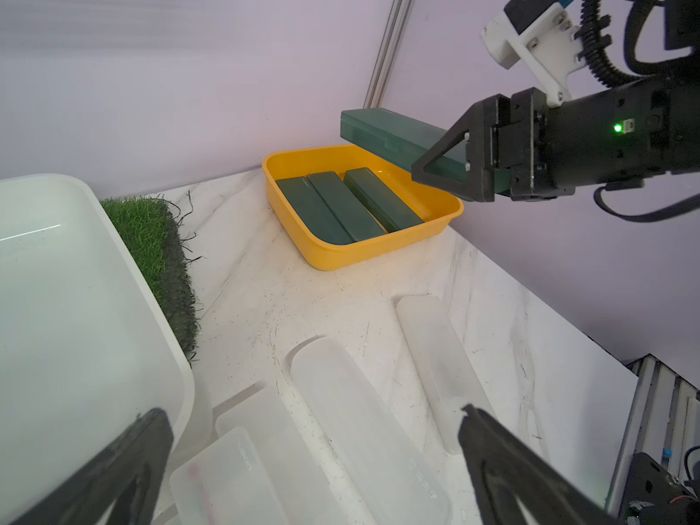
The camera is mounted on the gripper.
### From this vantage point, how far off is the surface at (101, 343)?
about 29.2 centimetres

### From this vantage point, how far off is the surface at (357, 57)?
about 64.6 centimetres

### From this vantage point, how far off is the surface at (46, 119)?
about 34.6 centimetres

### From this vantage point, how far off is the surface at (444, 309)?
about 47.3 centimetres

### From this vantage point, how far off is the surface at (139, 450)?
about 7.3 centimetres

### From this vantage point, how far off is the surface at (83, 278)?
about 32.4 centimetres

